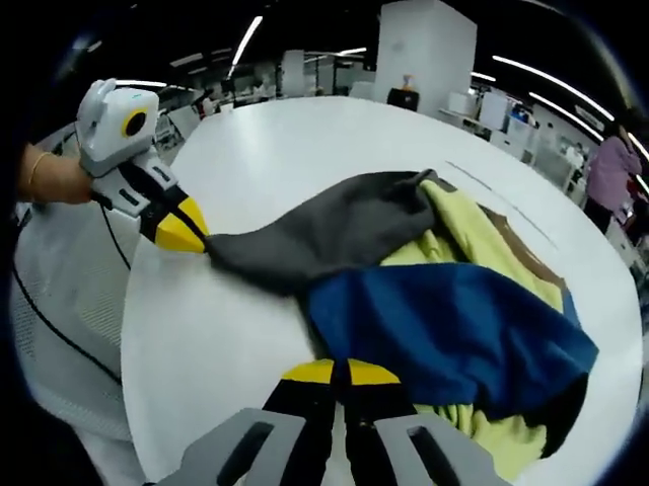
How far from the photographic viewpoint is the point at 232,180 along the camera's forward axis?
0.965 ft

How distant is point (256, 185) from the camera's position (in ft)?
0.917

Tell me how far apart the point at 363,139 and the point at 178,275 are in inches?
18.06

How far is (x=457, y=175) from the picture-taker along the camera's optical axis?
0.339 metres

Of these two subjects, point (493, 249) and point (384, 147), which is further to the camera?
point (384, 147)

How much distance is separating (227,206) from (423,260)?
0.779ft

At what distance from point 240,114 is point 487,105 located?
7.515 ft

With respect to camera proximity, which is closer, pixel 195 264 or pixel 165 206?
pixel 165 206

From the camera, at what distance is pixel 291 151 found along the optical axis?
1.227 ft

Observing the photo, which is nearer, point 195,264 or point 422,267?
point 422,267

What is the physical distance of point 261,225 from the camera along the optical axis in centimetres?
21.8

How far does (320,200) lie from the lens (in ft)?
0.670

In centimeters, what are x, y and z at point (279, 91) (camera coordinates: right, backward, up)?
(-138.5, -388.4, 410.8)

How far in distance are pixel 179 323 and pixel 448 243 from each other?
0.249 m

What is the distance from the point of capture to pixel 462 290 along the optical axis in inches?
4.41

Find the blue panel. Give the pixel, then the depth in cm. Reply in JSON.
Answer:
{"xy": [445, 324], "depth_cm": 10.9}

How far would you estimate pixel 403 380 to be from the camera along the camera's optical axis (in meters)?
0.104

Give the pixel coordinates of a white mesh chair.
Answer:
(83, 294)

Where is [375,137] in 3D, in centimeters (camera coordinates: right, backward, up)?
(9.7, -46.4, 30.7)
